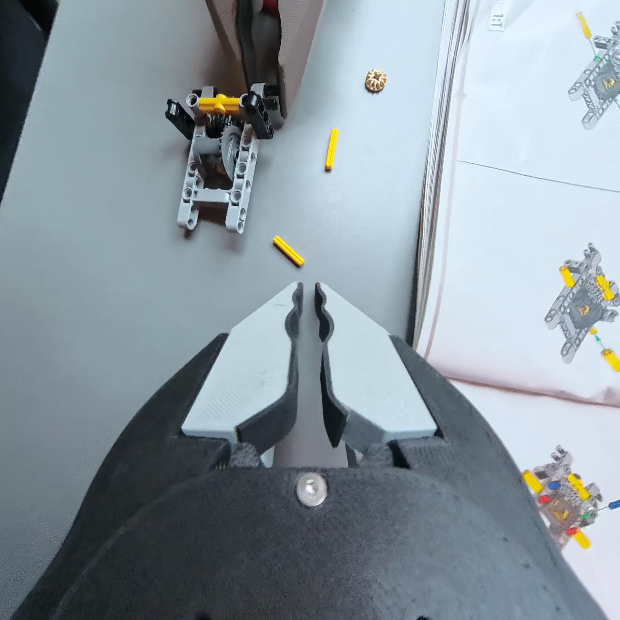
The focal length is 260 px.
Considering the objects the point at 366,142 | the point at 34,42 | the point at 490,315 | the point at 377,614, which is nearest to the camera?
the point at 377,614

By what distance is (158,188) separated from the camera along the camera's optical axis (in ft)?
0.543

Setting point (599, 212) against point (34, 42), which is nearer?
point (599, 212)

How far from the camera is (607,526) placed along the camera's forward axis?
0.462ft

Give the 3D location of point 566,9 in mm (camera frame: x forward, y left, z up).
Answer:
(153, -151, 177)

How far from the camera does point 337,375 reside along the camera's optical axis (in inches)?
3.12

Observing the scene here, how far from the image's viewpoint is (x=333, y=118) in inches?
6.37

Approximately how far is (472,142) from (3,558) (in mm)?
377

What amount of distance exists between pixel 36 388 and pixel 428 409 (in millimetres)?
227

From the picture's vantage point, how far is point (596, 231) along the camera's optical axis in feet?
0.475

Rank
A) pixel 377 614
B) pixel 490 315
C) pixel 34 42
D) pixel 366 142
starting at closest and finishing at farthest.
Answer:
pixel 377 614 → pixel 490 315 → pixel 366 142 → pixel 34 42

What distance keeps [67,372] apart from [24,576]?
127 millimetres

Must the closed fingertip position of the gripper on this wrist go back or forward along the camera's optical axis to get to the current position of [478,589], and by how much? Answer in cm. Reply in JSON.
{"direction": "back", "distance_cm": 11.4}

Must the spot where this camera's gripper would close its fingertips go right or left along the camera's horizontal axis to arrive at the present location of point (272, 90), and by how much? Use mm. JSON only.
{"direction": "left", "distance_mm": 21}

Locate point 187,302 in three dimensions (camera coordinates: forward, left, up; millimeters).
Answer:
(162, 76, 5)

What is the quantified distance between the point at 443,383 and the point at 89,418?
0.660 feet

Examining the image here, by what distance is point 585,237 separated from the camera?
145 mm

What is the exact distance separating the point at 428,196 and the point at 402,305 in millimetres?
66

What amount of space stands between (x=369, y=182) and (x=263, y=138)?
6.7cm

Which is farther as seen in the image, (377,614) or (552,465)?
(552,465)

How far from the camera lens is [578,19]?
15.3 cm

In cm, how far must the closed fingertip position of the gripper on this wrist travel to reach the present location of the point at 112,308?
12.5

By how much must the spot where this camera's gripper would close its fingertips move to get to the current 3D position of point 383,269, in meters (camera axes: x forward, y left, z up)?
(0.004, -0.045, 0.010)

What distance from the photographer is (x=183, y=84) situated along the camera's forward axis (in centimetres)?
16.7

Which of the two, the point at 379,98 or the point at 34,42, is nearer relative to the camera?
the point at 379,98

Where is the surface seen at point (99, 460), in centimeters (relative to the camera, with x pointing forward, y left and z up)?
(16.0, 13.0, -9.3)

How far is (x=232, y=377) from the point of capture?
0.257ft
